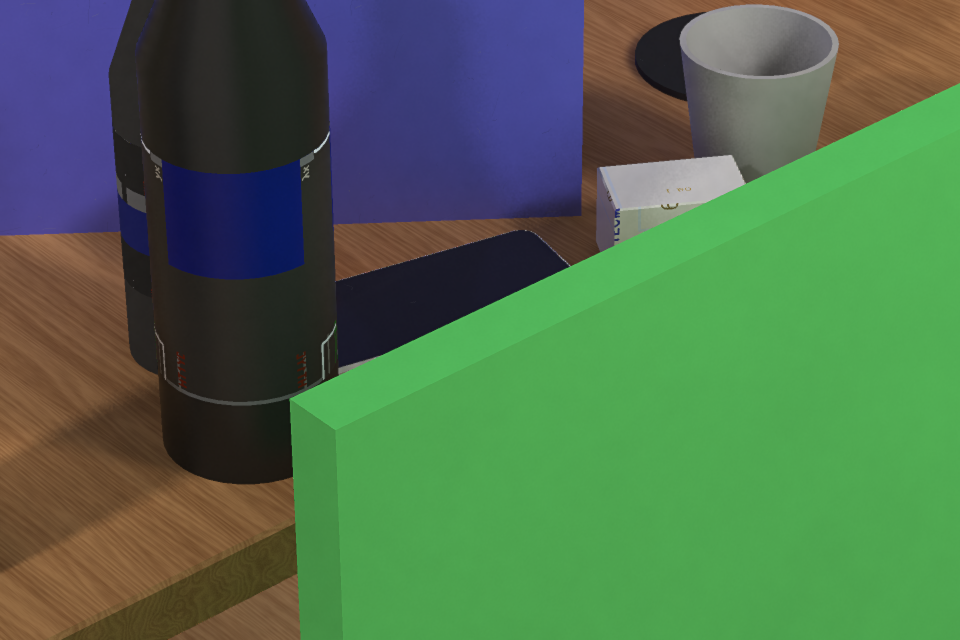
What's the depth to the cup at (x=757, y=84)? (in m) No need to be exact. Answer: 1.5
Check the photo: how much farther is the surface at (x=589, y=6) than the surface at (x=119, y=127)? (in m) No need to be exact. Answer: 0.3
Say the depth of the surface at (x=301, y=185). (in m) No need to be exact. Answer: 1.3
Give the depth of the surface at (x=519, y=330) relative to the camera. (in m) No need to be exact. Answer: 0.9
